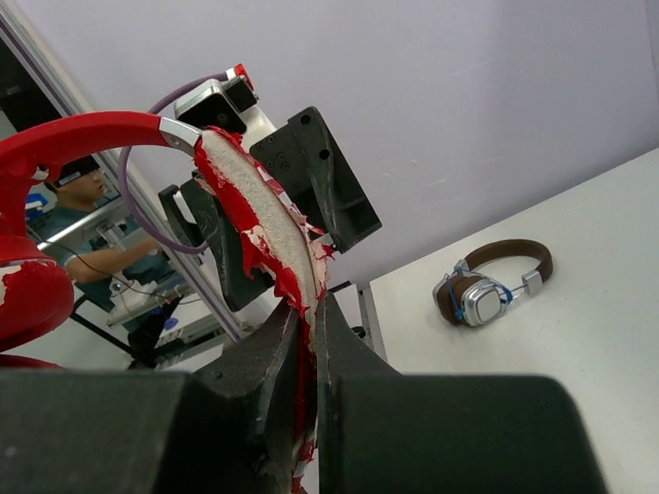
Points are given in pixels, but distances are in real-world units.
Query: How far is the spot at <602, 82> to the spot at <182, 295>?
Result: 51.9 in.
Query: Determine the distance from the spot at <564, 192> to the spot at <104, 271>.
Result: 51.3 in.
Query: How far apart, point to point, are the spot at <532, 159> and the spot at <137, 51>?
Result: 32.2 in.
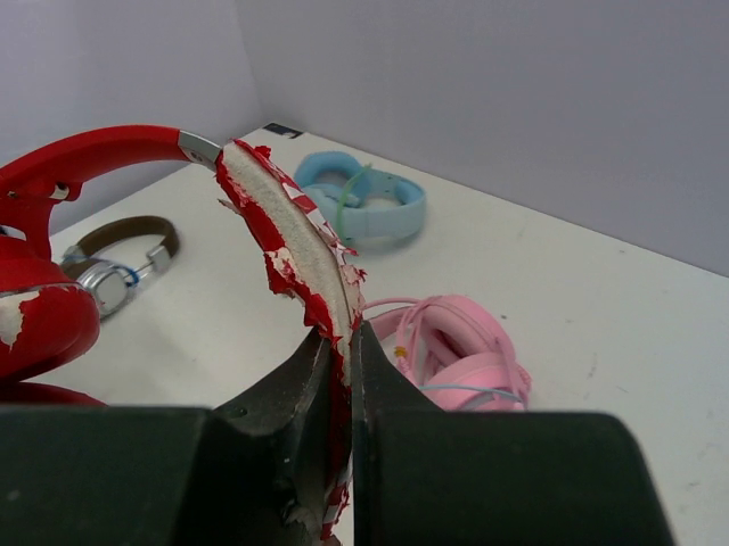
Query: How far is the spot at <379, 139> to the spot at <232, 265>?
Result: 14.4 in.
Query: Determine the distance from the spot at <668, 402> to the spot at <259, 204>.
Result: 18.7 in.
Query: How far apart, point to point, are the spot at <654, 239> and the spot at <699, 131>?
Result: 5.9 in.
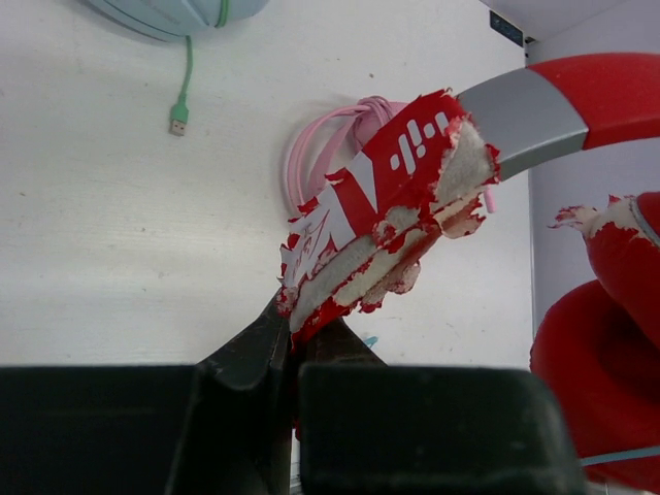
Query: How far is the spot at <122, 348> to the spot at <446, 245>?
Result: 17.8 in.
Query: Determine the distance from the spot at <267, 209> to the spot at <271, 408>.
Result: 15.1 in.
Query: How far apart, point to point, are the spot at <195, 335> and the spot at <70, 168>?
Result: 7.3 in.
